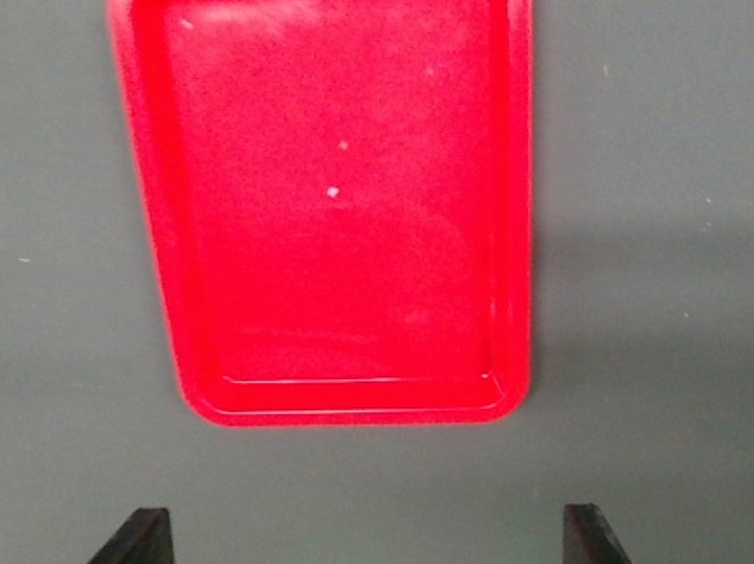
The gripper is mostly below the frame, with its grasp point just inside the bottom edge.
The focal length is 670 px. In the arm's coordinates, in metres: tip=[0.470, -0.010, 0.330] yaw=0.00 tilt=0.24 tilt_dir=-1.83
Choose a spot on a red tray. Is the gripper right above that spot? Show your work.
Red tray: at (339, 187)
Spot straight below the gripper: (426, 233)
Gap right in the image ≈ -0.061 m
Gap up in the image ≈ 0.035 m
Image right, in the arm's axes = (cos(yaw), sin(yaw)) = (cos(0.00), sin(0.00)) = (1.000, 0.000)
Image up, in the arm's axes = (-sin(yaw), cos(yaw)) = (0.000, 1.000)
Move = gap right * image right + gap up * image up = -0.061 * (1.000, 0.000) + 0.035 * (0.000, 1.000) = (-0.061, 0.035) m
Target = tip + move = (0.470, -0.010) + (-0.061, 0.035) = (0.409, 0.025) m
Distance to move = sqrt((-0.061)^2 + 0.035^2) = 0.070 m
Lined up (within 0.02 m)? 0.070 >= 0.02, so no
